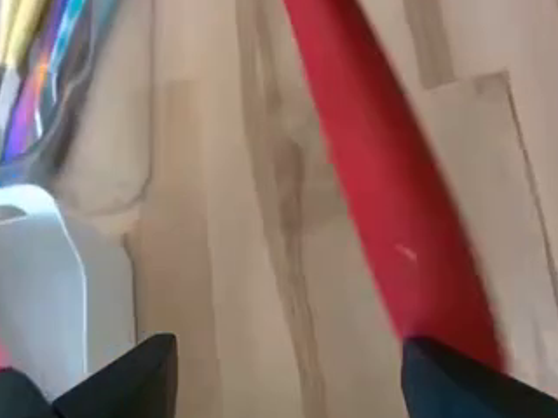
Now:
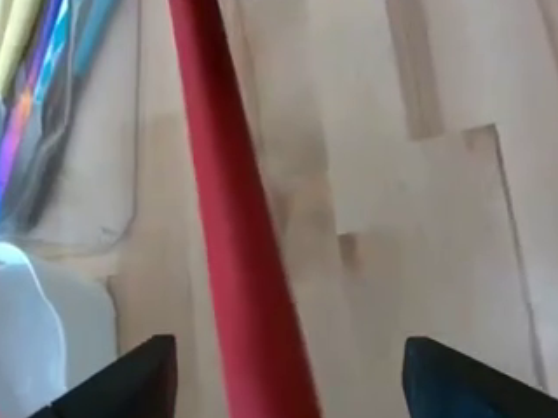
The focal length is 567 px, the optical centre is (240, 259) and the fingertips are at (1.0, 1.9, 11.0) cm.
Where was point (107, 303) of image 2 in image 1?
[126, 264]
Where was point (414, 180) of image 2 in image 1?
[428, 129]
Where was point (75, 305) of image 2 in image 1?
[98, 258]
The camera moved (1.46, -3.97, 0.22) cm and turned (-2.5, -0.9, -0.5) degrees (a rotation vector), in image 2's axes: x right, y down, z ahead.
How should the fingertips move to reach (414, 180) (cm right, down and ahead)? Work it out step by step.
Match in image 1: (428, 129)
Lens distortion: small
With the camera's turn undone = (428, 129) rotated by (2.5, 0.9, 0.5) degrees = (441, 104)
Parallax in y = 104 − 180 = -76 px
Pixels from centre = 104 − 259 = -155 px
Depth = (focal length × move down − pixels from centre × move ahead) ÷ parallax = (567 × (-3.97) − (-155) × 0.22) ÷ (-76) = (-2250.99 − (-34.1)) ÷ (-76) = -2216.89 ÷ (-76) = 29.2 cm
Right of the camera = (x − centre x) × depth ÷ focal length = (414 − 240) × 29.2 ÷ 567 = 9.0 cm
Down from the camera = (y − centre y) × depth ÷ focal length = (180 − 259) × 29.2 ÷ 567 = -4.1 cm
From the fingertips = (right, down, depth) − fingertips = (9.0, -4.1, 29.2) − (1.0, 1.9, 11.0) = (8.0, -6.0, 18.2) cm
Would closing now pinch that exact spot? no
